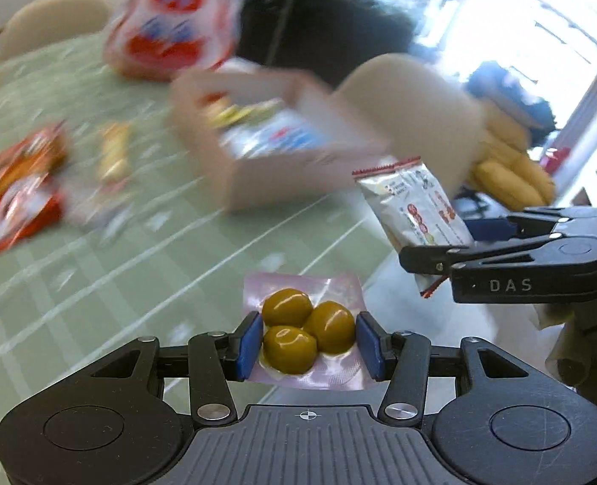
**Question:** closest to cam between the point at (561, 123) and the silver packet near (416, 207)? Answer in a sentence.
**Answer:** The silver packet near (416, 207) is nearer the lens.

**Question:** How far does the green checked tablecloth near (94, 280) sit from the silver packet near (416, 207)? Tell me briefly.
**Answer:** Just about 24.4 centimeters.

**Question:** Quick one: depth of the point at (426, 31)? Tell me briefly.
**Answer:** Roughly 161.7 centimeters from the viewpoint.

